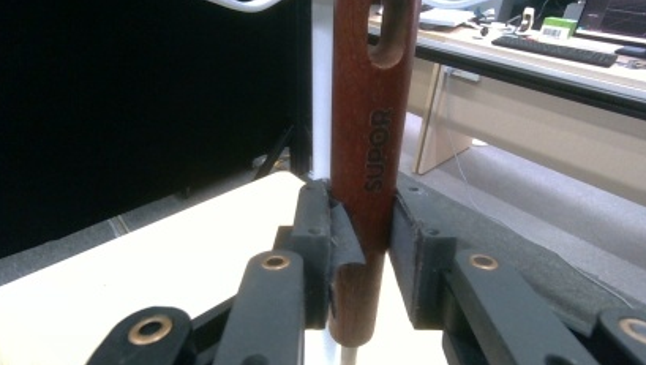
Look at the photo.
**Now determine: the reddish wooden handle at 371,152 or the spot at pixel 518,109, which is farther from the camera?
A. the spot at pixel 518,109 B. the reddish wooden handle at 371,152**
A. the spot at pixel 518,109

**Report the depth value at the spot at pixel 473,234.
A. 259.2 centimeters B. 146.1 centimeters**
B. 146.1 centimeters

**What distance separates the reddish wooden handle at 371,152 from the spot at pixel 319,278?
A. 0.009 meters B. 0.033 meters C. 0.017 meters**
B. 0.033 meters

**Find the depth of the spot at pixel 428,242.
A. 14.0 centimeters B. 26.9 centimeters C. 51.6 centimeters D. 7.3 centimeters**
D. 7.3 centimeters

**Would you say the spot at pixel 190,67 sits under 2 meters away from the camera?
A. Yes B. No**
A. Yes

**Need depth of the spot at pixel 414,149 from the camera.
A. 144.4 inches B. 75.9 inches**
B. 75.9 inches

